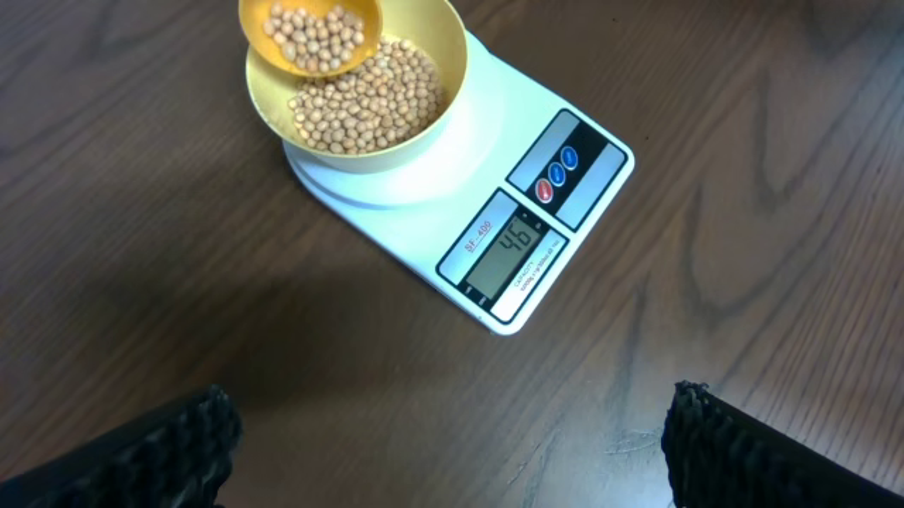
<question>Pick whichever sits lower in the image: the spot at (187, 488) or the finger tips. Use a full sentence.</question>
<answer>The spot at (187, 488) is lower in the image.</answer>
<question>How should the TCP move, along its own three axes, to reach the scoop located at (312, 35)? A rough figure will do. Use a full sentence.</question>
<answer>The arm brings its fingertips to the scoop located at (312, 35) by translating the gripper 80 mm left, 69 mm up and 214 mm forward.</answer>
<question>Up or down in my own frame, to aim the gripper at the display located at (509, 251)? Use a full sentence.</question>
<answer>In the gripper frame, the vertical direction toward the display located at (509, 251) is down.</answer>
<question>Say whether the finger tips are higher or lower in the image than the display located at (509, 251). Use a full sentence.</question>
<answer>The finger tips are lower in the image.</answer>
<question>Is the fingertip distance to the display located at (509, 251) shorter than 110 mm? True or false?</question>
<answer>False.</answer>
